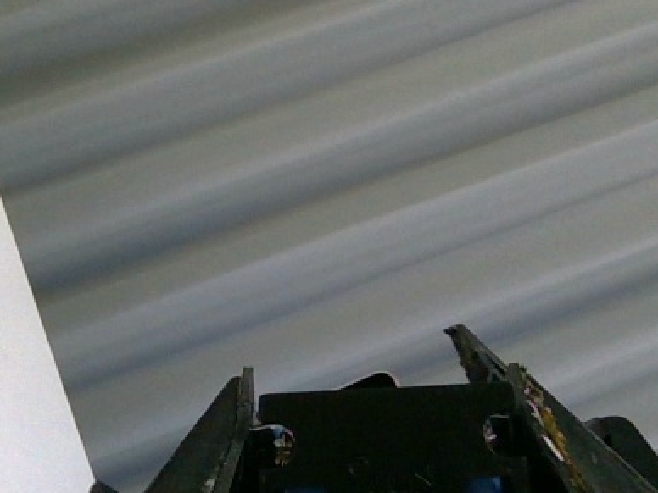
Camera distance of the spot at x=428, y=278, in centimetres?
90.9 cm
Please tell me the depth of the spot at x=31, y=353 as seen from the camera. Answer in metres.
0.566 m
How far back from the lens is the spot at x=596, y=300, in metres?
0.948 m
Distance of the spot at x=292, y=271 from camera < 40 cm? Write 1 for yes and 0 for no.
0
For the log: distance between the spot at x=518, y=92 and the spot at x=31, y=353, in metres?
0.703 m
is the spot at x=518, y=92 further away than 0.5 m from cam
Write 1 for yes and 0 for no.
1
